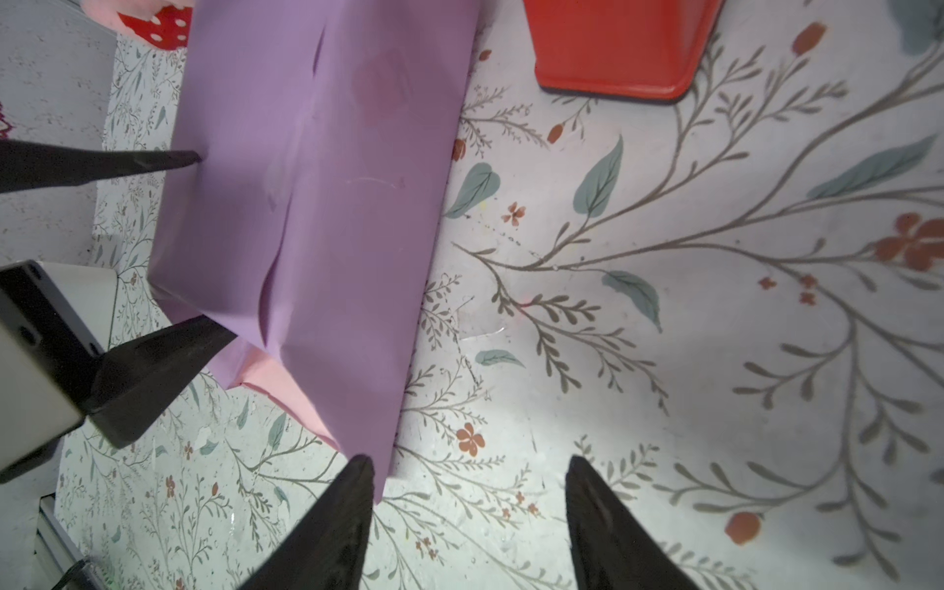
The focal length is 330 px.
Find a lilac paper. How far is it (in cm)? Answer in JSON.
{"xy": [322, 91], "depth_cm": 11.4}
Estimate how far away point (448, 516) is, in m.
0.16
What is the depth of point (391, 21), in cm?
12.6
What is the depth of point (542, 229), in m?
0.15
